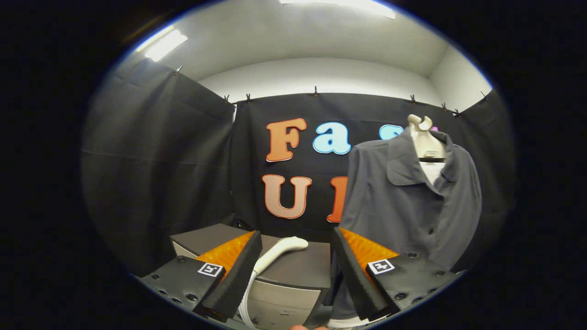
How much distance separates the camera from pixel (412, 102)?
Its depth is about 80.8 centimetres.
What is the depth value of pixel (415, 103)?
Around 80.0 centimetres.
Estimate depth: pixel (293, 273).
Somewhere near 31.2 centimetres.
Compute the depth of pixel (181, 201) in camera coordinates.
64.9 centimetres from the camera.
